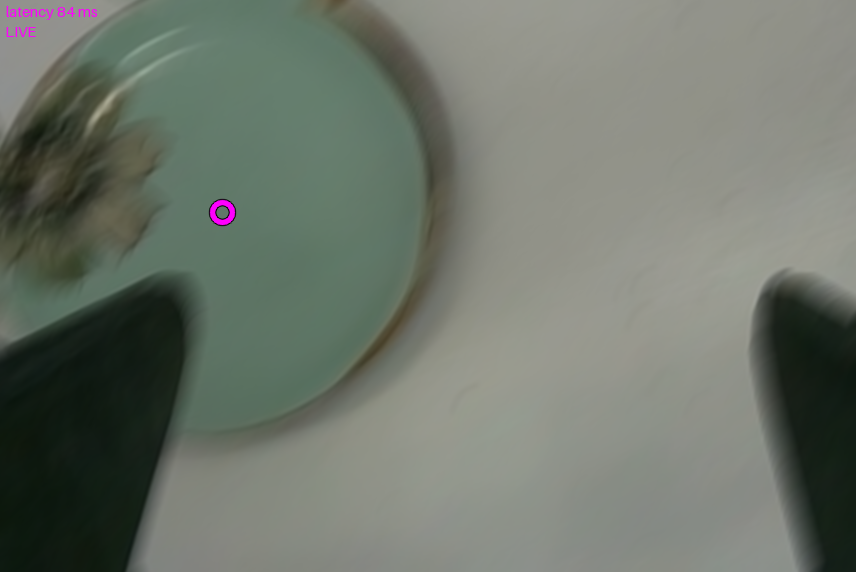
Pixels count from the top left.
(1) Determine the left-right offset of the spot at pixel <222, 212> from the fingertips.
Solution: 4.8 in left
